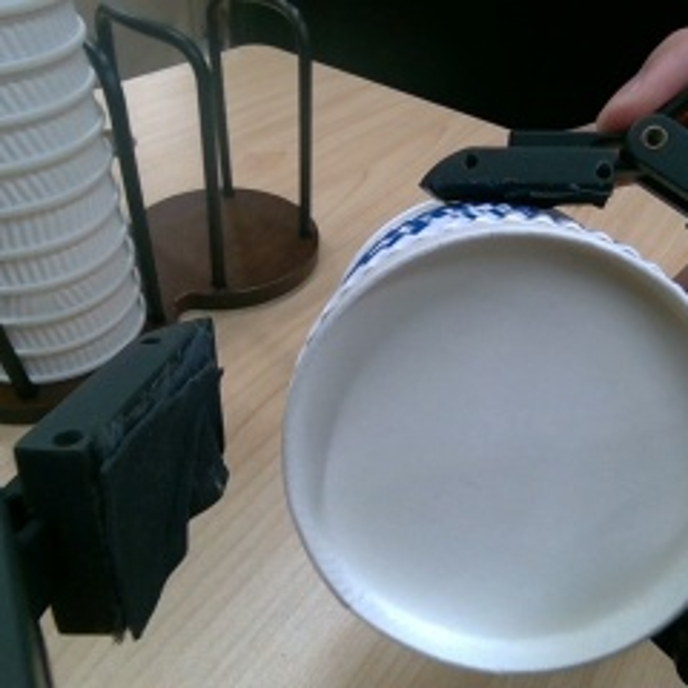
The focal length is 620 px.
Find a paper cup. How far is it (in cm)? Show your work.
Location: (517, 422)
Edges: (416, 649), (619, 243)
Size in pixels = √((619 − 416)² + (649 − 243)²) = 454 px
Physical size ≈ 5.1 cm
Distance = focal length × physical size ÷ size in pixels = 620 × 5.1 ÷ 454 = 7.0 cm
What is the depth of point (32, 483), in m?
0.076
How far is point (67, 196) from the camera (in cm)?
21.9
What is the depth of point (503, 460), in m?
0.073
